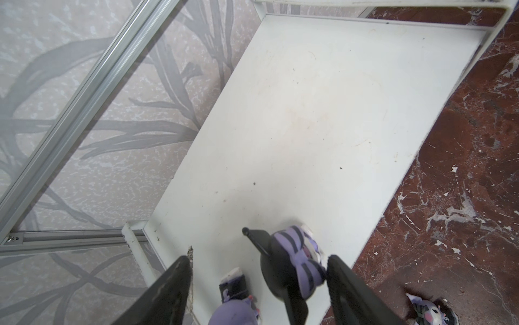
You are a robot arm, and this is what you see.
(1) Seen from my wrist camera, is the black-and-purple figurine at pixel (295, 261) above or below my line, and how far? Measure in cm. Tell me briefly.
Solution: Looks like 0.6 cm up.
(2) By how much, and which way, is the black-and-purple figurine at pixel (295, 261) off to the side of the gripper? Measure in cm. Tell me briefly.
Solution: That's 1.9 cm to the right.
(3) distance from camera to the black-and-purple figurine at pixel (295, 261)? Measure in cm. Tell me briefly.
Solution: About 9.0 cm.
